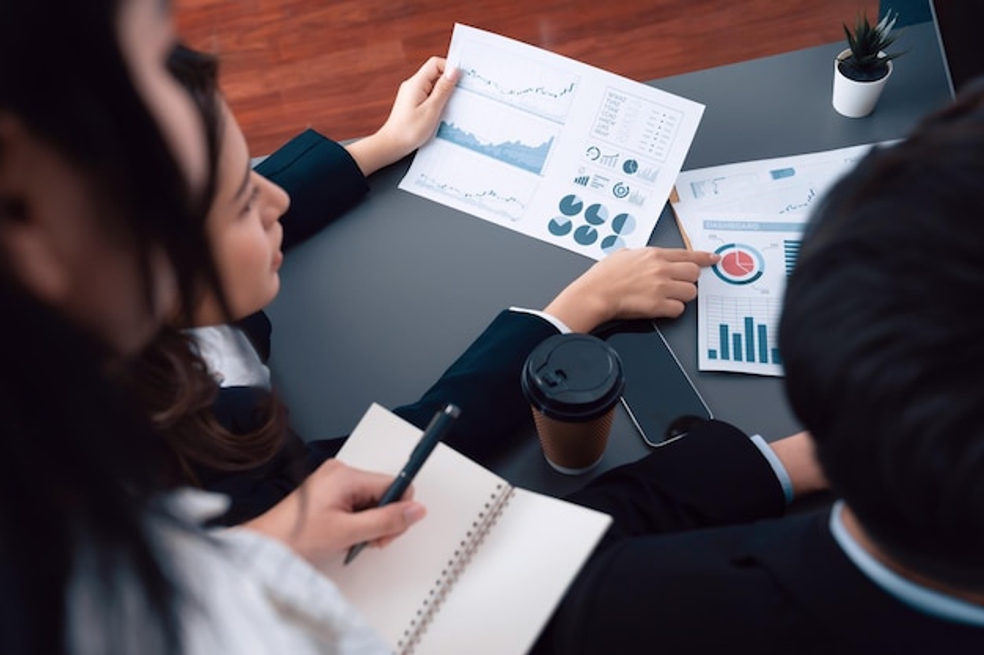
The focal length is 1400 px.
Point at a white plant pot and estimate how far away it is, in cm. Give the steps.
Pixel: (855, 91)
Edge pixels: (833, 73), (873, 106)
Span in pixels = sqrt((873 - 833)**2 + (106 - 73)**2) = 52 px
Real span ~ 5.4 cm
Distance from the camera = focal length * real span / span in pixels = 1400 * 5.4 / 52 = 145.4 cm
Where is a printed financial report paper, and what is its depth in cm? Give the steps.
Pixel: (554, 145)
Edge pixels: (440, 120), (676, 173)
Span in pixels = sqrt((676 - 440)**2 + (173 - 120)**2) = 242 px
Real span ~ 25.9 cm
Distance from the camera = focal length * real span / span in pixels = 1400 * 25.9 / 242 = 149.8 cm
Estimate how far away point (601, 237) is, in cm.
146.4
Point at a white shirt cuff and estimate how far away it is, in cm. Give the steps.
Pixel: (546, 318)
Edge pixels: (511, 307), (569, 329)
Span in pixels = sqrt((569 - 511)**2 + (329 - 307)**2) = 62 px
Real span ~ 6.1 cm
Distance from the camera = focal length * real span / span in pixels = 1400 * 6.1 / 62 = 137.7 cm
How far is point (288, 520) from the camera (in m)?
1.214
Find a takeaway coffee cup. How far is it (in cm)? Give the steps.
Pixel: (572, 398)
Edge pixels: (572, 335), (572, 473)
Span in pixels = 473 - 335 = 138 px
Real span ~ 12.1 cm
Distance from the camera = focal length * real span / span in pixels = 1400 * 12.1 / 138 = 122.8 cm
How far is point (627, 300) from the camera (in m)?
1.371
